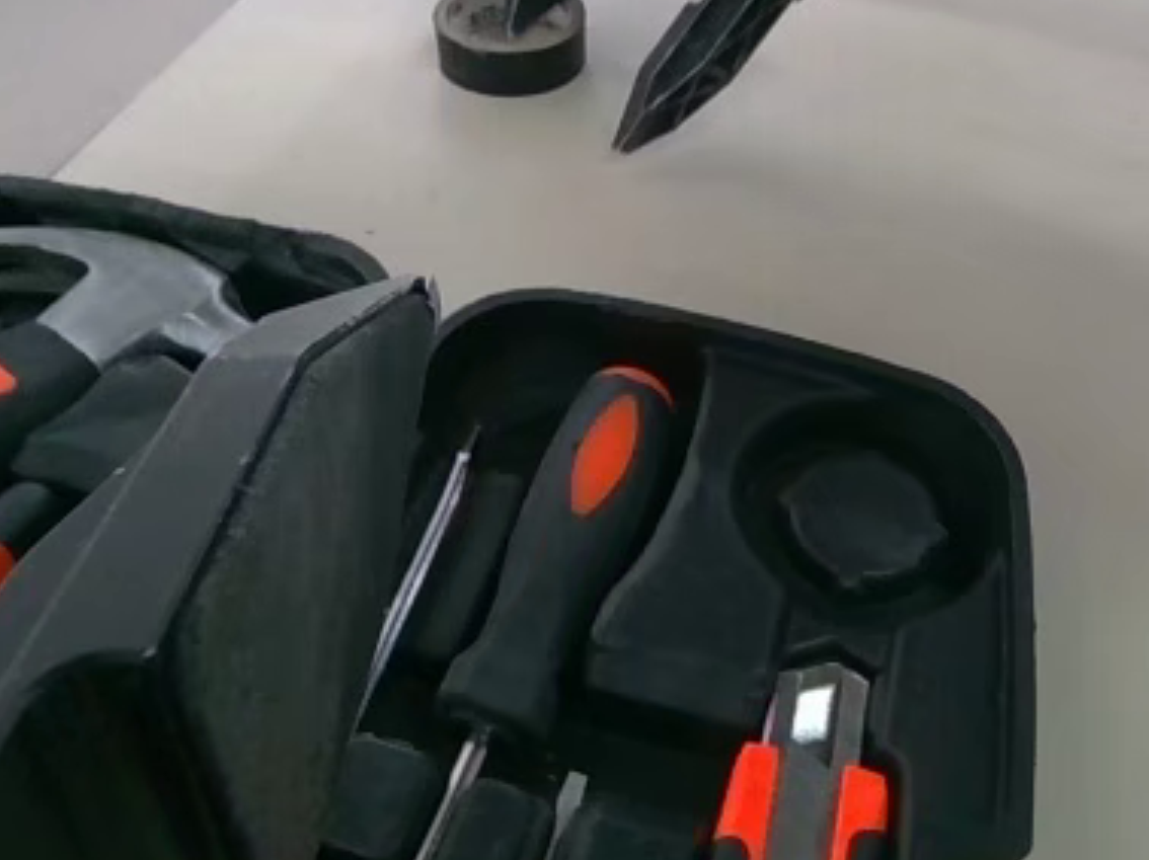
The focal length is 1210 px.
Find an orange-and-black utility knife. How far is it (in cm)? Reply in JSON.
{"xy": [807, 815], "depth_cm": 21.1}
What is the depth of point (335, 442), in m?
0.080
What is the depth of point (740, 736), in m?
0.227
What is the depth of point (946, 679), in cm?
22.9
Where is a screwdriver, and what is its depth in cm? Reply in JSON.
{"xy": [597, 484], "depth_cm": 25.3}
